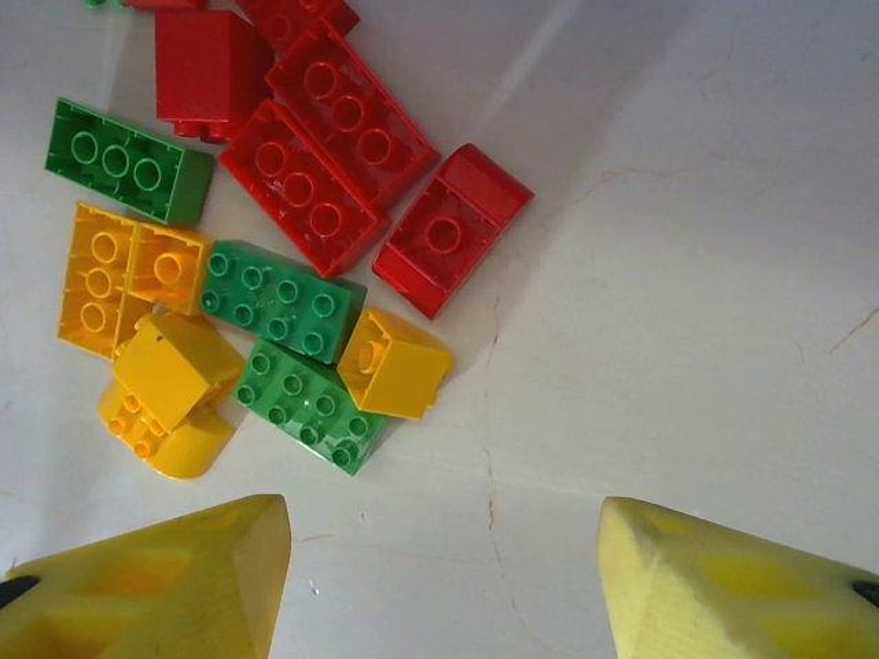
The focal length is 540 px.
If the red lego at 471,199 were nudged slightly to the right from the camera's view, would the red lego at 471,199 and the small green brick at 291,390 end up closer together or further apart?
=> further apart
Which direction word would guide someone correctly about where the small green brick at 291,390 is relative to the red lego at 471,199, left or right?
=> left
